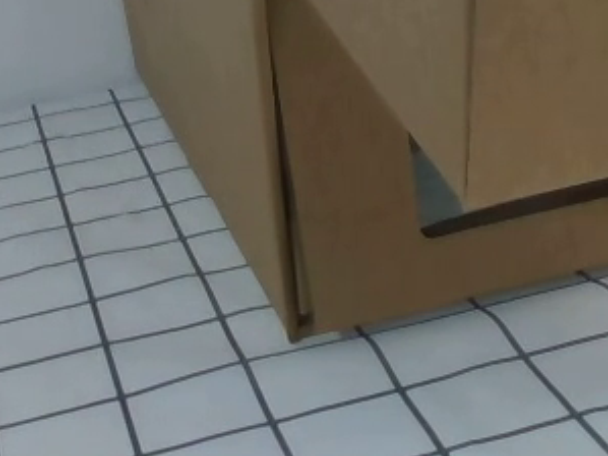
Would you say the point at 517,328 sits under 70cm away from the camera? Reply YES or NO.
YES
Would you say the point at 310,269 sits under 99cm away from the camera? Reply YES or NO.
YES
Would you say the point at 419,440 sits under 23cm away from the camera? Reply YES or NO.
NO
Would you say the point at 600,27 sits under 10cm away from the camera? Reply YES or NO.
NO
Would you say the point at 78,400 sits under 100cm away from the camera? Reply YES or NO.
YES
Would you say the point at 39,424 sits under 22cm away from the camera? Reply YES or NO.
NO
